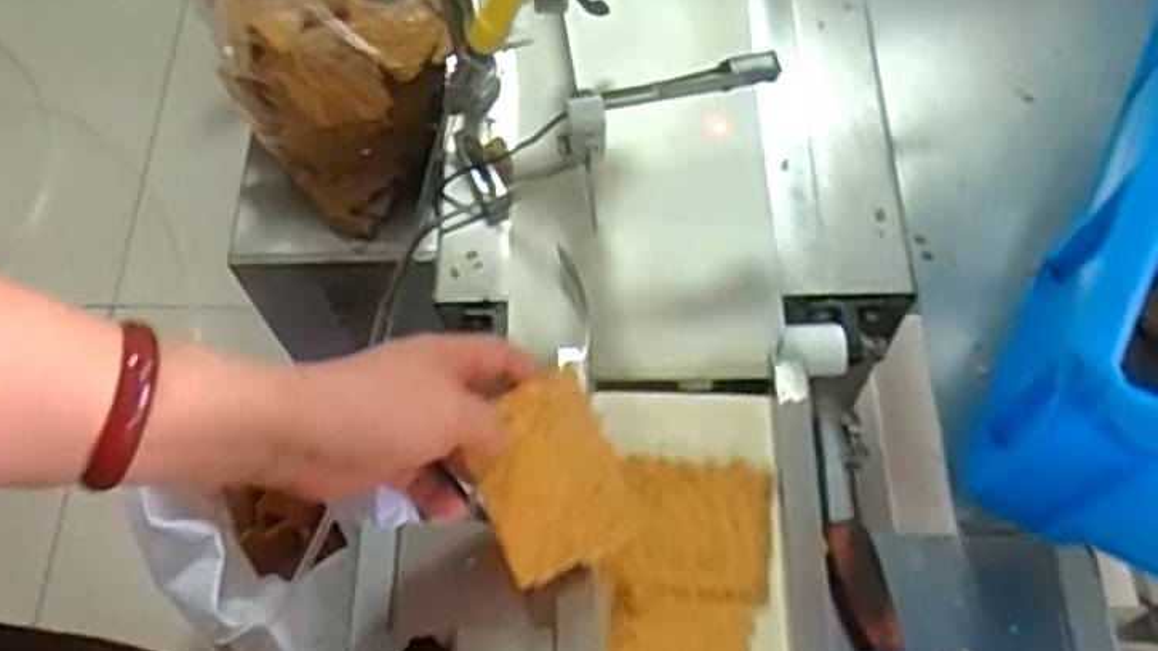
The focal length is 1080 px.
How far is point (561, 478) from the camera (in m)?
0.53
